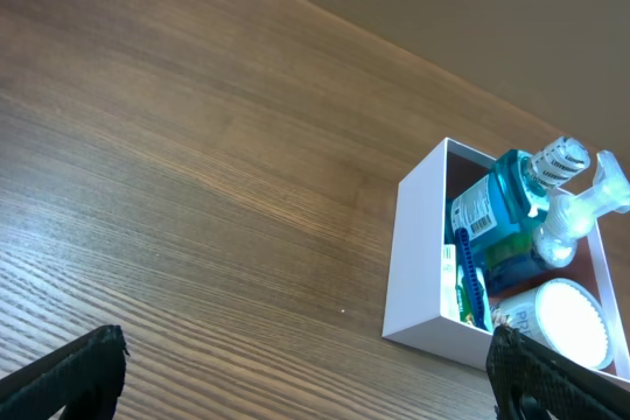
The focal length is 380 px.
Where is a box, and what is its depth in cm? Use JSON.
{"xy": [418, 326], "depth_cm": 31.0}
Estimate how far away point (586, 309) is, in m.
0.350
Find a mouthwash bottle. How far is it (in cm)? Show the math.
Position in the image: (501, 208)
Opposite edges: (469, 236), (576, 140)
Apparent size = √((576 − 469)² + (236 − 140)²) = 144 px
True size ≈ 12.2 cm
Distance = focal length × true size ÷ apparent size = 380 × 12.2 ÷ 144 = 32.2 cm
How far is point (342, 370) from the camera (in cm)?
33.2
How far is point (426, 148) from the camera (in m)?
0.506
